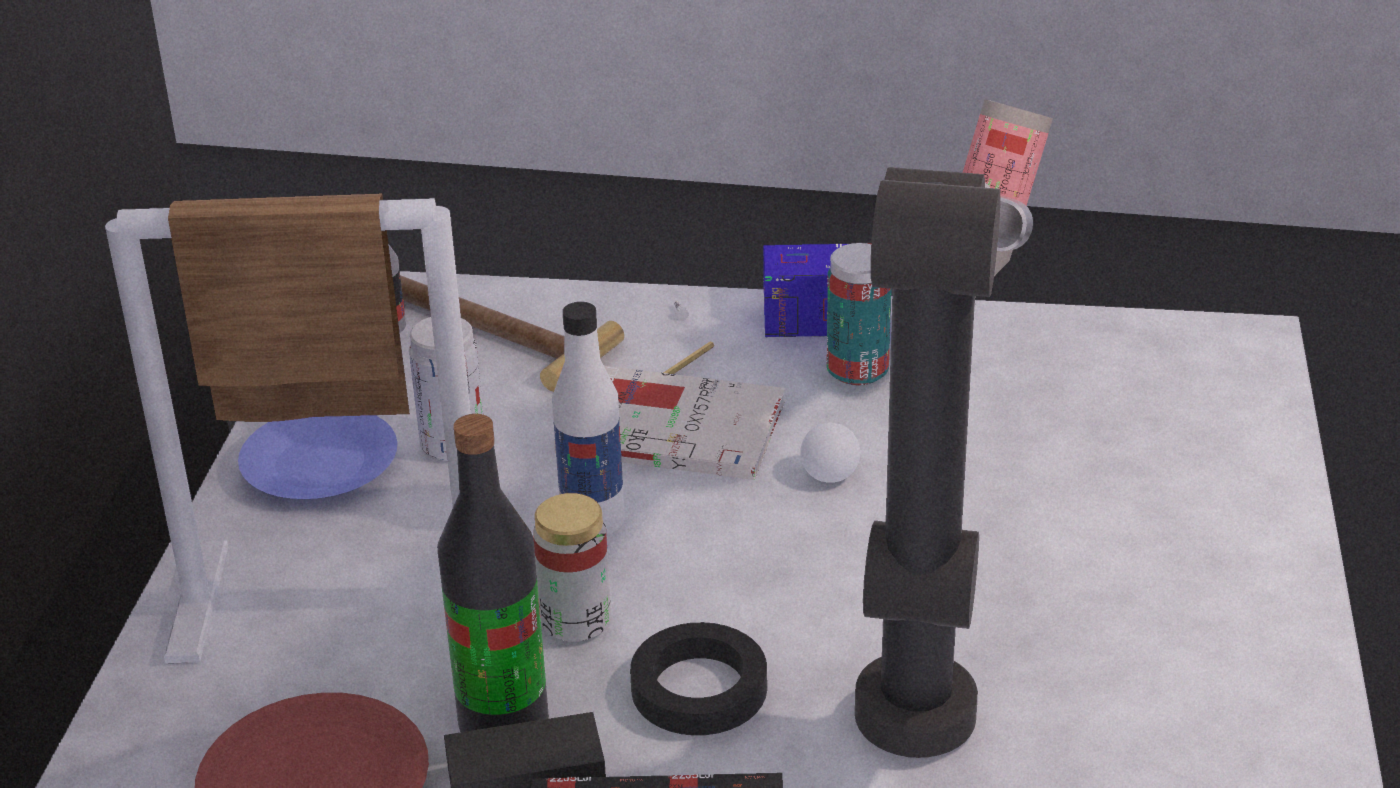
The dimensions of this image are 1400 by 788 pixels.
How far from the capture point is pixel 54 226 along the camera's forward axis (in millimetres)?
2045

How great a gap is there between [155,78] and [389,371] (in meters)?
0.694

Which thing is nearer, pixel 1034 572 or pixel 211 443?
pixel 1034 572

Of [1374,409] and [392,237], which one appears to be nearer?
[1374,409]

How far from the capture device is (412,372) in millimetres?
2037

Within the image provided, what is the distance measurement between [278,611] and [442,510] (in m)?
0.196

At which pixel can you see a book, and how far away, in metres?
(694,422), 2.098 metres

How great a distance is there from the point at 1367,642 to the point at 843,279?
1523 millimetres

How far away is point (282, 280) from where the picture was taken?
1.702m

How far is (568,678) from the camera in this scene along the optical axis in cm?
181.5

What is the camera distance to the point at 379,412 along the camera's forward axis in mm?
1817

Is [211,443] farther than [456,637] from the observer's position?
Yes

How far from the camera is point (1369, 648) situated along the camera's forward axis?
3.234 meters

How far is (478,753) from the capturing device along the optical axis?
5.547 feet

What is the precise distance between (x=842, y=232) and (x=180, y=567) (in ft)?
8.541

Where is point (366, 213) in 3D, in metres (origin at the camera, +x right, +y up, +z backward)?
(-0.263, 0.142, -1.672)

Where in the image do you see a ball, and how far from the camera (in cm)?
[830, 452], 200.0 cm

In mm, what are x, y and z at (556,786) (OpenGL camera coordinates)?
(-112, -306, -1651)

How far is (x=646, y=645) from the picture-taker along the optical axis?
1812mm
